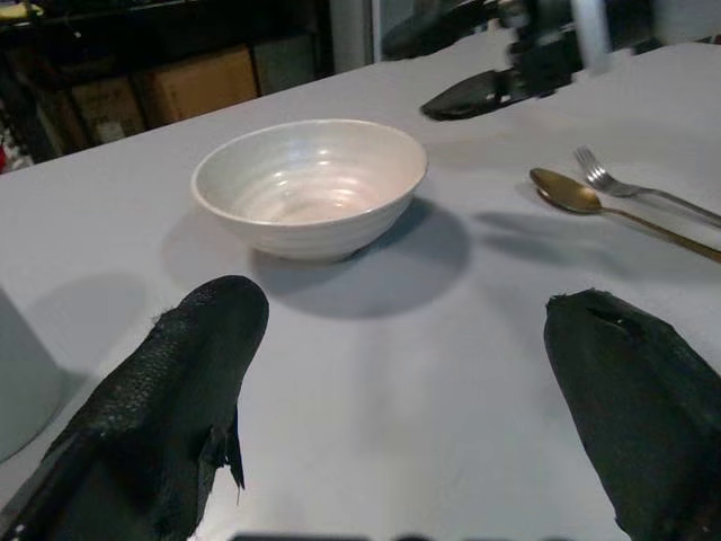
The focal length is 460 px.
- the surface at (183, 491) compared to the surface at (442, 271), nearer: The surface at (183, 491)
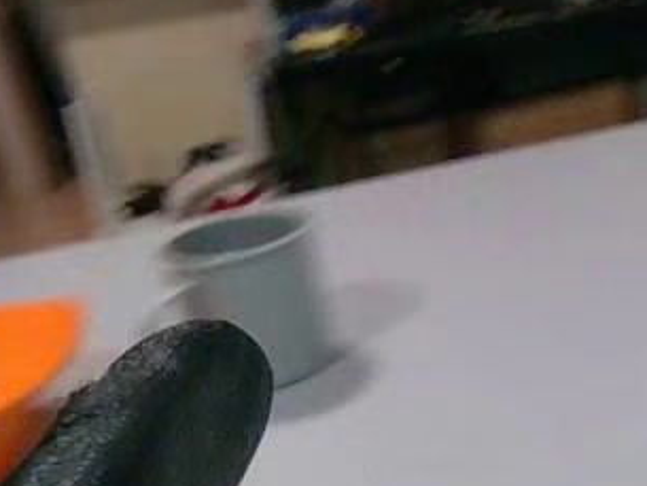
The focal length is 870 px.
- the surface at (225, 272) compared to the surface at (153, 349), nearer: The surface at (153, 349)
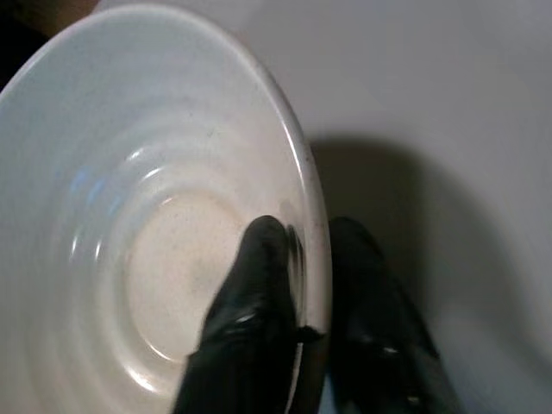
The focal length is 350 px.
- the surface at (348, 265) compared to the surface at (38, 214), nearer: The surface at (348, 265)
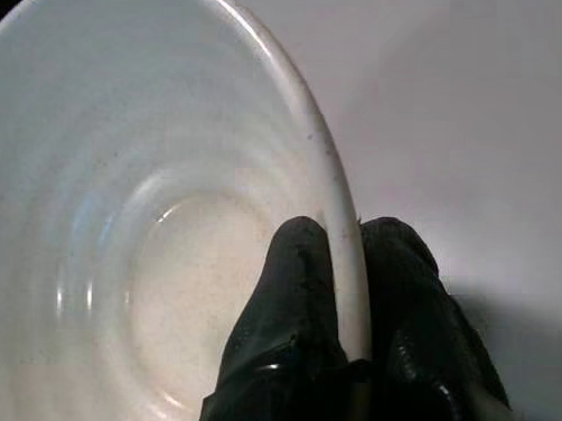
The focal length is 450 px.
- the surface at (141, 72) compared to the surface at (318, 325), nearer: The surface at (318, 325)
